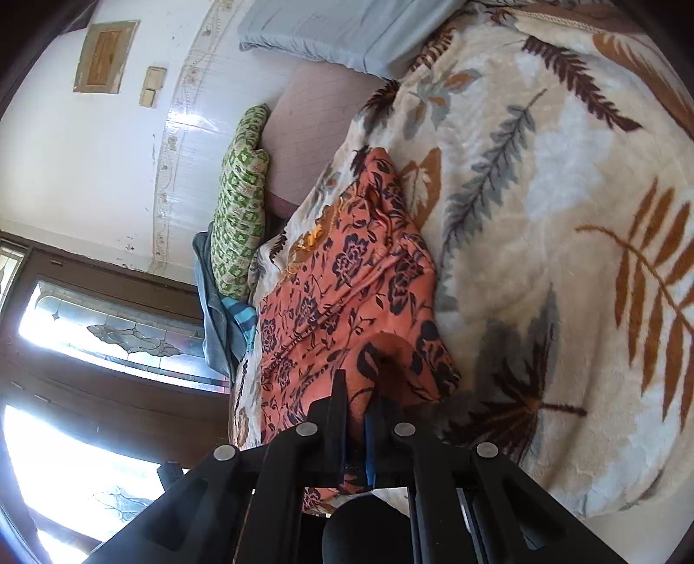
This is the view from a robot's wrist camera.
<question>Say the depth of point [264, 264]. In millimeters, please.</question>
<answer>756 mm</answer>
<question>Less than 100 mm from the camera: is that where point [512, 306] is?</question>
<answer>no</answer>
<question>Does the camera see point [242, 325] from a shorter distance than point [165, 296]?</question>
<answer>yes</answer>
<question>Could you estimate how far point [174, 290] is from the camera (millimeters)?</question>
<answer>1291 mm</answer>
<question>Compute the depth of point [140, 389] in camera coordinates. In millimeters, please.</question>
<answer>943 mm</answer>
